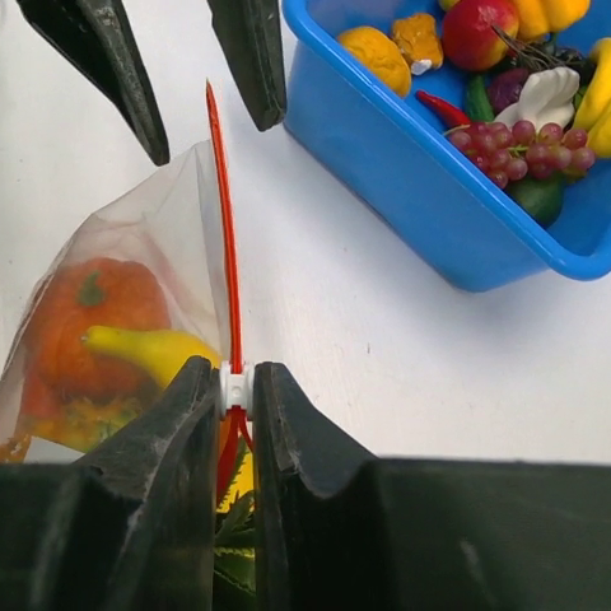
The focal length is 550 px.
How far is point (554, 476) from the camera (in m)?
0.034
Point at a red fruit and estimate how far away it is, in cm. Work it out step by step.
Pixel: (474, 47)
Edge pixels: (442, 35), (514, 35)
Span in the image = 514 - 442 = 72 px
Actual span ~ 7.4 cm
Distance from the camera = focal length * actual span / span in the image = 550 * 7.4 / 72 = 56.5 cm
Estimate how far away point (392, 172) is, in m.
0.438
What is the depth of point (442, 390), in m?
0.451
